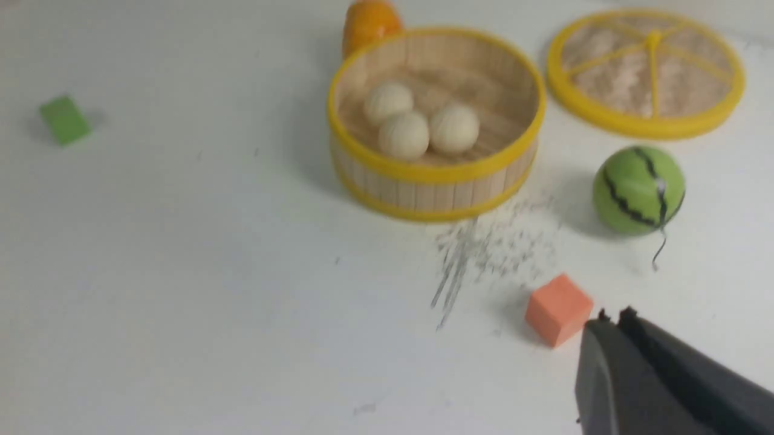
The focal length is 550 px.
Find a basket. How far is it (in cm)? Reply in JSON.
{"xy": [455, 64], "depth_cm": 64.4}
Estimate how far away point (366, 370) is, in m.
0.444
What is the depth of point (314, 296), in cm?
49.1
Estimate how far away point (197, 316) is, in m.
0.484
